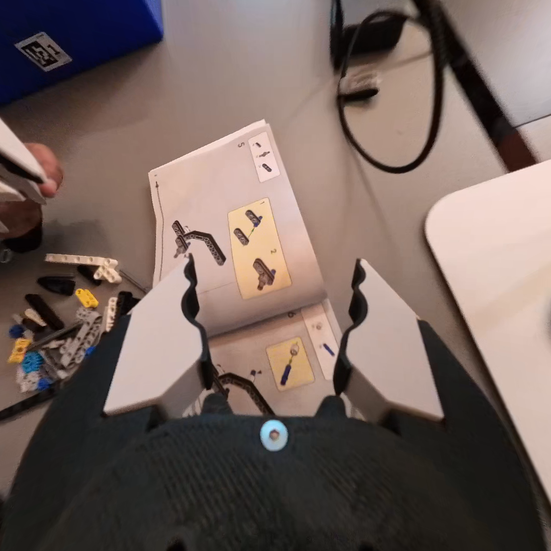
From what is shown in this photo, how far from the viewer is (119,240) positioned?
231 millimetres

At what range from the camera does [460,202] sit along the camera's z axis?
0.166 metres

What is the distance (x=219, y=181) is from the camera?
212mm

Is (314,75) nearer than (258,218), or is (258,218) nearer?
(258,218)

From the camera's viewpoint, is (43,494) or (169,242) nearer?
(43,494)

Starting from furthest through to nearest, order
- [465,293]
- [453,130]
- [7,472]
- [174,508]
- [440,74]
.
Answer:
1. [7,472]
2. [453,130]
3. [465,293]
4. [440,74]
5. [174,508]

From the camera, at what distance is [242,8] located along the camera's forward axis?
251 millimetres

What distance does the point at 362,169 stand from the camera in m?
0.191

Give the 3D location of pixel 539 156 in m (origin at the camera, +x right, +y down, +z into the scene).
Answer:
(0.188, -0.085, 0.164)

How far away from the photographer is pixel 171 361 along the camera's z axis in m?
0.070

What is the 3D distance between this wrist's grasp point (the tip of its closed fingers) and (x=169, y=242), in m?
0.103

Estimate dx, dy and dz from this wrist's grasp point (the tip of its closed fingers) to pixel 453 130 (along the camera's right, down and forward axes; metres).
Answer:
(0.139, -0.099, 0.028)

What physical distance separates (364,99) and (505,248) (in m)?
0.162

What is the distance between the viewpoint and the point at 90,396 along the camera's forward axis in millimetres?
60

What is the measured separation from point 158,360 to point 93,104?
35.6 centimetres

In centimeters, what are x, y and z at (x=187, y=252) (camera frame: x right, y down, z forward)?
(-7.1, -1.9, 18.7)

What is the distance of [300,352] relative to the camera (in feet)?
0.562

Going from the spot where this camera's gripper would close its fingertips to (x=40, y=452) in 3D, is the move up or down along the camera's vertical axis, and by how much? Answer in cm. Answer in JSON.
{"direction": "down", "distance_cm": 5.3}

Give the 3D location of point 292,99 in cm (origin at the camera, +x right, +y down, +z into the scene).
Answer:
(1.6, -16.6, 21.8)

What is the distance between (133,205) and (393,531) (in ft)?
0.921

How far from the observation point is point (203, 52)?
0.252 m

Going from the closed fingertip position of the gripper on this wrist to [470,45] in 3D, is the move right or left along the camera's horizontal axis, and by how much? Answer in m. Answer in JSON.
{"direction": "right", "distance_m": 0.161}

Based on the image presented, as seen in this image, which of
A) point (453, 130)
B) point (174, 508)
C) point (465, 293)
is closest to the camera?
point (174, 508)

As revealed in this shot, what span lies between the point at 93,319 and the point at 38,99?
0.314 metres

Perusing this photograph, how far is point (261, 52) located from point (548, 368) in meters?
0.348

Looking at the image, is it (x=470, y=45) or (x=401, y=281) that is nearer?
(x=401, y=281)

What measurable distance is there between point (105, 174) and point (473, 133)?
34.4cm
